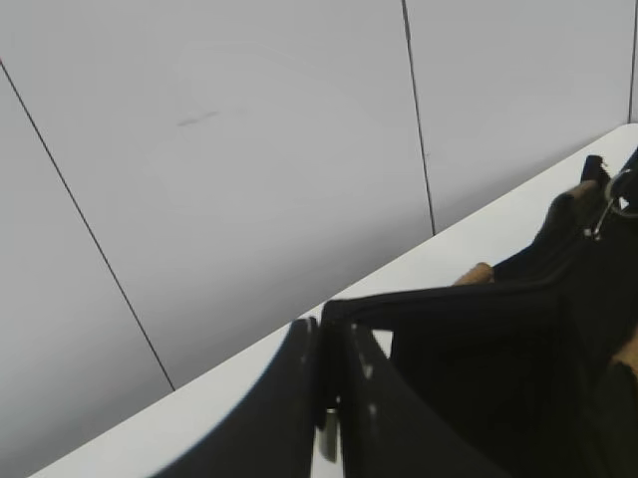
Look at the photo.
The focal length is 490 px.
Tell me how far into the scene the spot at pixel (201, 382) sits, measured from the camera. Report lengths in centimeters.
53.8

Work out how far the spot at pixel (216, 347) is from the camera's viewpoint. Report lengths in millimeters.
672

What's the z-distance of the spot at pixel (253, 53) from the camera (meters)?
0.562

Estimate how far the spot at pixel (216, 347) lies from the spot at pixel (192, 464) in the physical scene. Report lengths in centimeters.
63.6

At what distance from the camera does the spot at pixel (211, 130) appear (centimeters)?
56.8

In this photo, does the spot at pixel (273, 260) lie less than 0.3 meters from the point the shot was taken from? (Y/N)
N

